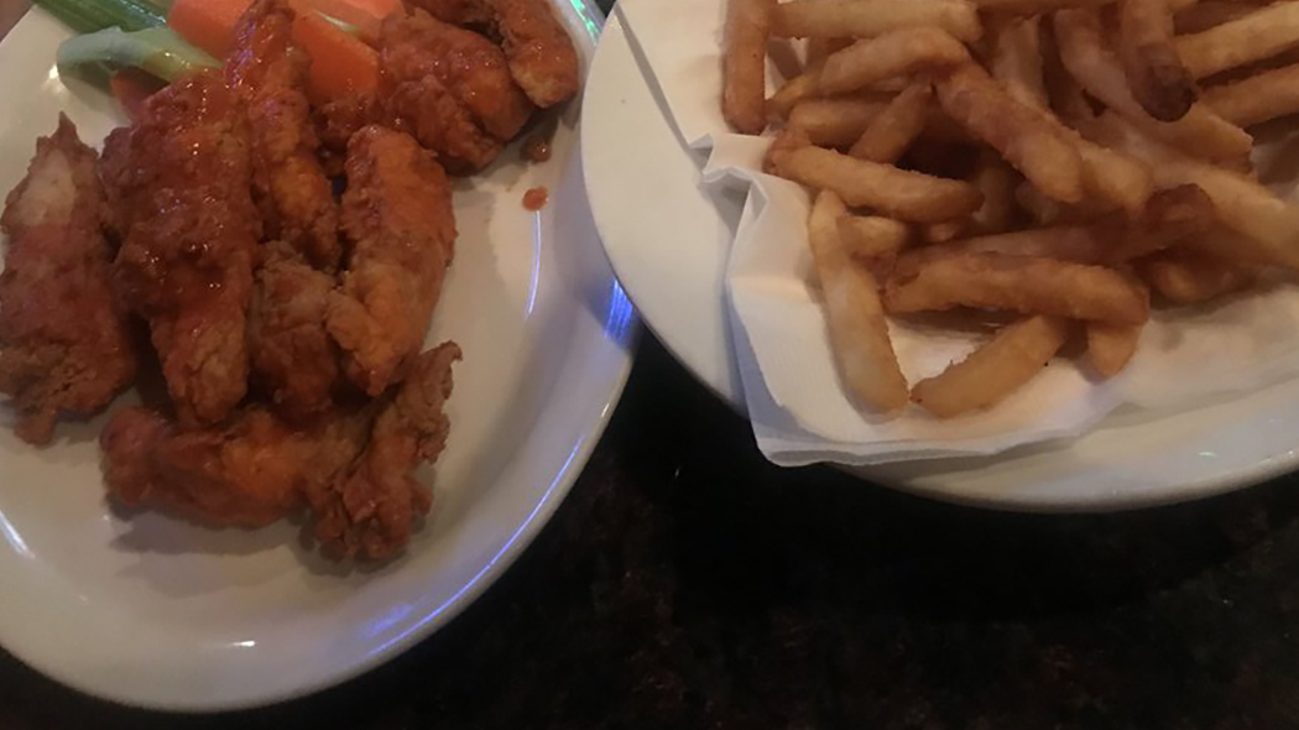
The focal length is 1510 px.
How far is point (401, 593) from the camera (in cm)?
42.8
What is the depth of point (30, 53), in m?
0.571
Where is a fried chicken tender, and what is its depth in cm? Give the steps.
Position in the image: (293, 464)
Edge pixels: (104, 475), (442, 449)
Size in pixels = sqrt((442 - 104)^2 + (475 - 449)^2) = 339 px
True size: about 10.1 cm
Distance = focal length * true size / size in pixels = 1510 * 10.1 / 339 = 45.0 cm
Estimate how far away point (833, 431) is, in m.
0.376
